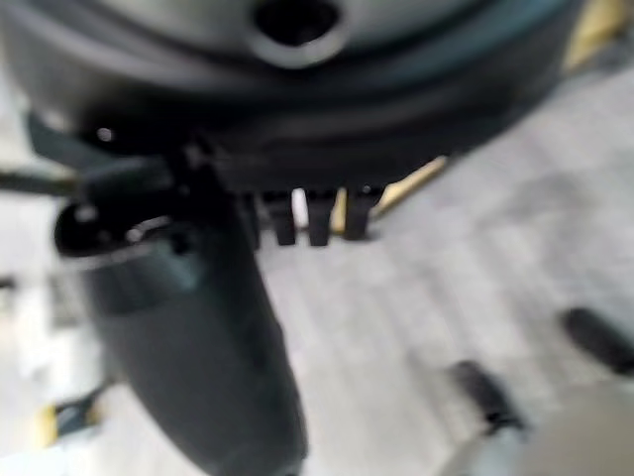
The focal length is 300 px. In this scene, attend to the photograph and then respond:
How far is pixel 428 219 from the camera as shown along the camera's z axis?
28.17 inches

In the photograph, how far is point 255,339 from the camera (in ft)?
0.221

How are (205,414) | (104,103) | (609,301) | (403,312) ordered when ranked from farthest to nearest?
(403,312) → (609,301) → (205,414) → (104,103)

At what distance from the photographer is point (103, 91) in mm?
43

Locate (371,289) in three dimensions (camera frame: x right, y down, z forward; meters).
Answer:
(0.144, 0.107, 0.758)

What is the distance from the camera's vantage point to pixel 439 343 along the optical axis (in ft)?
2.129

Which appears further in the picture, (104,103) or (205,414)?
(205,414)

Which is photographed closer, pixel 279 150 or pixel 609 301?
pixel 279 150

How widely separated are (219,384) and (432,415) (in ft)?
2.313

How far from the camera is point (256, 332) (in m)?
0.068

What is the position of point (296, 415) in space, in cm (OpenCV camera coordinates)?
(-0.5, 4.8, 8.6)

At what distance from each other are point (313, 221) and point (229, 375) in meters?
0.080

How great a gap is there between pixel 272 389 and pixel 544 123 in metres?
0.717

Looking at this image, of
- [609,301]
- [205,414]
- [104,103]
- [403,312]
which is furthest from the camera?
[403,312]

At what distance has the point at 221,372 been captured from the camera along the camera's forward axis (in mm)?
62

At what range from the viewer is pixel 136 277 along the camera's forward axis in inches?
1.96

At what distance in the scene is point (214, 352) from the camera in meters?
0.060

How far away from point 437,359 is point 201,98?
0.713 meters

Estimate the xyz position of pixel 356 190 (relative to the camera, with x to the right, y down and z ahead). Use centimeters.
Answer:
(1.4, -2.0, 10.6)

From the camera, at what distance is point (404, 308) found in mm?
700

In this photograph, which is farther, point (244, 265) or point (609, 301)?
point (609, 301)

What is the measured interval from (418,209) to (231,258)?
707mm

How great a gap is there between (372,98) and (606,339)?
66.8 centimetres
